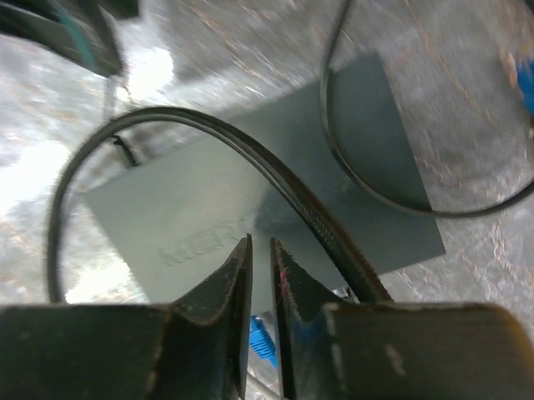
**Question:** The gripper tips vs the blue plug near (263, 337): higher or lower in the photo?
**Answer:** higher

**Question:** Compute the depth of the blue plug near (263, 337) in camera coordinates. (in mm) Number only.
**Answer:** 196

